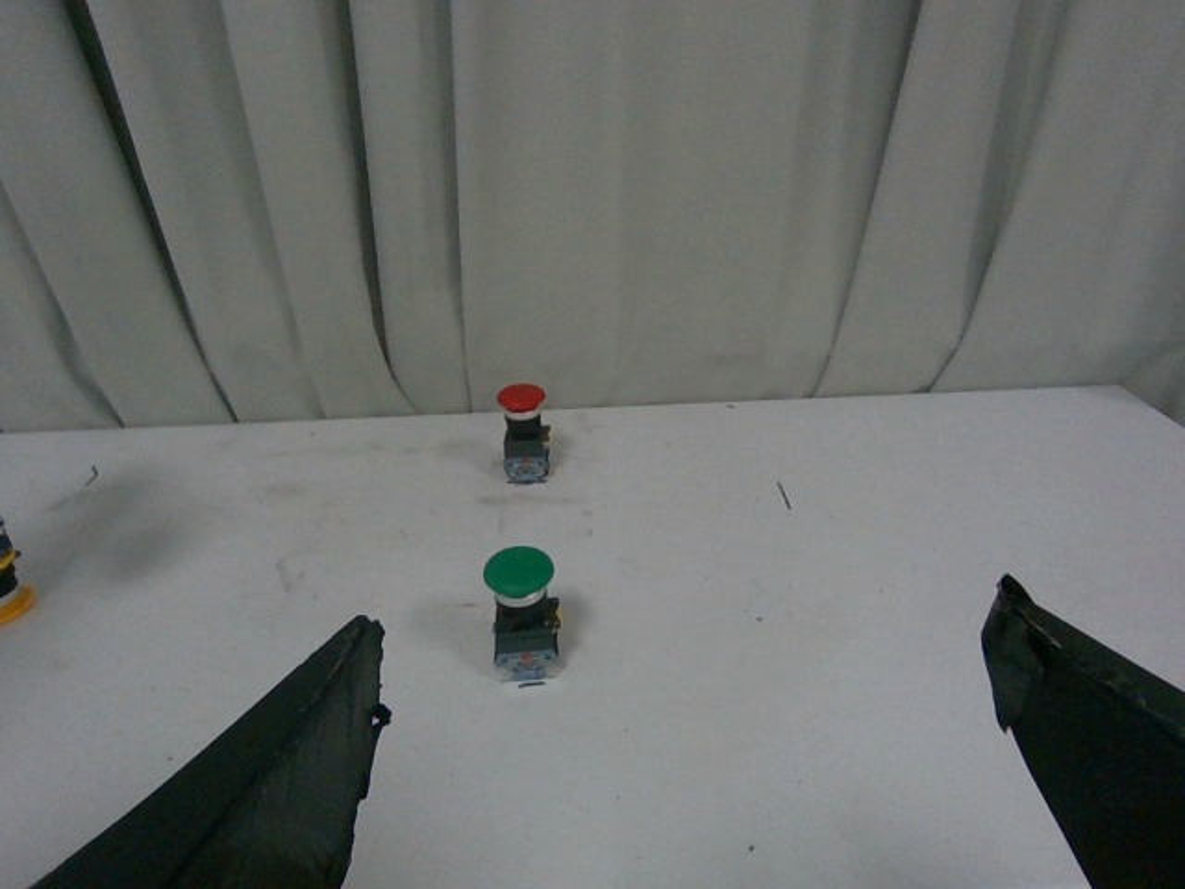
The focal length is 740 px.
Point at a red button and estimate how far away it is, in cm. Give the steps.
Location: (524, 397)
Endpoints: (498, 398), (545, 398)
Apparent size = 545 - 498 = 47 px
True size ≈ 3.6 cm
Distance = focal length * true size / apparent size = 740 * 3.6 / 47 = 56.7 cm
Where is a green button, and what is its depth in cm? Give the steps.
Location: (521, 573)
Endpoints: (484, 572), (552, 572)
Apparent size = 552 - 484 = 68 px
True size ≈ 3.7 cm
Distance = focal length * true size / apparent size = 740 * 3.7 / 68 = 40.3 cm
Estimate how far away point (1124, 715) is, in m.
0.08
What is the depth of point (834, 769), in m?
0.37
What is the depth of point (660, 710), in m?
0.41
